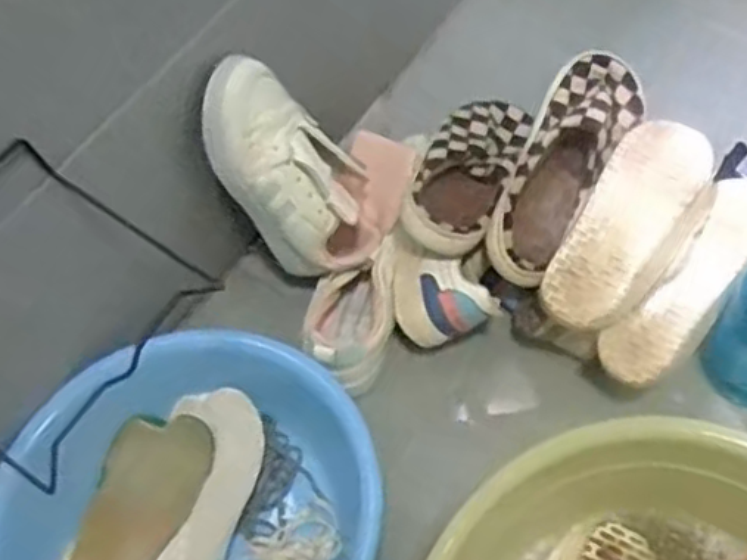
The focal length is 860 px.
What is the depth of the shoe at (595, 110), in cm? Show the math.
Opposite edges: (624, 60), (493, 269)
Real size across the line of sight ≈ 24.9 cm
Apparent size = √((624 - 493)² + (269 - 60)²) = 247 px
Depth = focal length · real size / apparent size = 860 · 24.9 / 247 = 86.7 cm
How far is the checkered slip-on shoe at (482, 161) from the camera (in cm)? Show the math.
Opposite edges: (497, 100), (427, 252)
Real size across the line of sight ≈ 17.8 cm
Apparent size = √((497 - 427)² + (252 - 100)²) = 167 px
Depth = focal length · real size / apparent size = 860 · 17.8 / 167 = 91.7 cm
